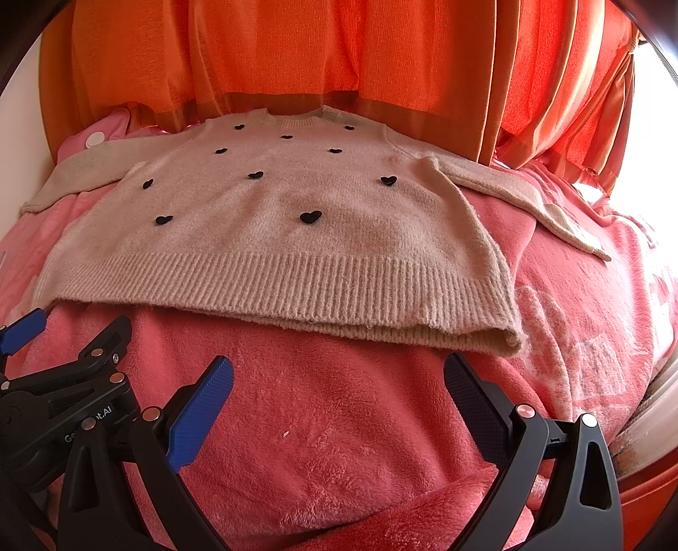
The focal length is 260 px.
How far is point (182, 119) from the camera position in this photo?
405 mm

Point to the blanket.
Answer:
(593, 318)

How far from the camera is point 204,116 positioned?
0.43 meters

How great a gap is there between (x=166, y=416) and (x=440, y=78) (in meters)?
0.56

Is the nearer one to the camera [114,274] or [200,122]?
[114,274]

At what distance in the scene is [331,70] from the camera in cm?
38.1

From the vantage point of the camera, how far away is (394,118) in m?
0.43

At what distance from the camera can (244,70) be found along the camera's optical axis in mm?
357

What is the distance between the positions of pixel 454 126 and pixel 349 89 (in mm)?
223

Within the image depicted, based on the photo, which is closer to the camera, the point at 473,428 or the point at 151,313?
the point at 473,428

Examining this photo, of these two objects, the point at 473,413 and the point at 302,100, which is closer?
the point at 473,413

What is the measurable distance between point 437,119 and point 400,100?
0.267 ft

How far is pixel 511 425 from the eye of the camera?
0.06 m

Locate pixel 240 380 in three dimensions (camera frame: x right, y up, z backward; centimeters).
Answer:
(-5.9, -5.9, -14.1)

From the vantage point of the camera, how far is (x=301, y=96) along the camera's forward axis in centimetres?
42.7

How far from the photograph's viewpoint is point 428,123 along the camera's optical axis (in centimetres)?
42.2

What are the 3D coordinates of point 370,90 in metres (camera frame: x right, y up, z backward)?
(0.065, 0.382, -0.412)

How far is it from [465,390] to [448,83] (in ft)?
1.68
